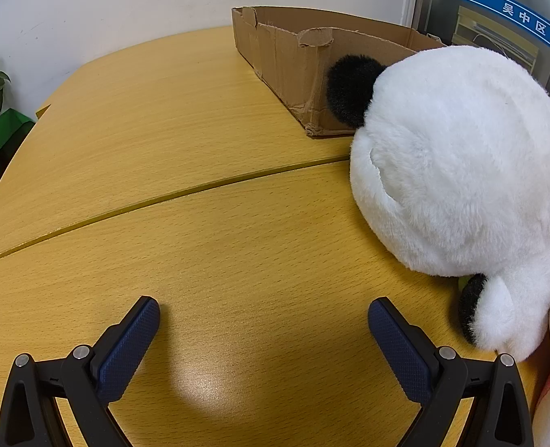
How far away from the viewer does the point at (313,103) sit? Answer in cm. roughly 17.5 centimetres
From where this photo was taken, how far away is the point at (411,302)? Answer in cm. roughly 12.5 centimetres
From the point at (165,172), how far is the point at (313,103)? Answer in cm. roughly 12.3 centimetres
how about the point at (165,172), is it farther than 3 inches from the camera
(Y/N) Y
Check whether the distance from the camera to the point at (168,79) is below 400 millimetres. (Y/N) Y
